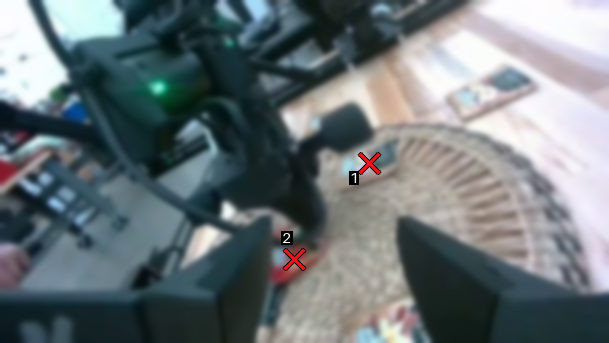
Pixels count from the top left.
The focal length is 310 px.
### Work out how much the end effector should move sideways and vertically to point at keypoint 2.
That's 2.2 cm to the left and 13.1 cm down.

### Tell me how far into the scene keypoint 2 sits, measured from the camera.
Roughly 30.6 cm from the viewpoint.

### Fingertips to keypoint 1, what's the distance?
The fingertips are 26.1 cm from keypoint 1.

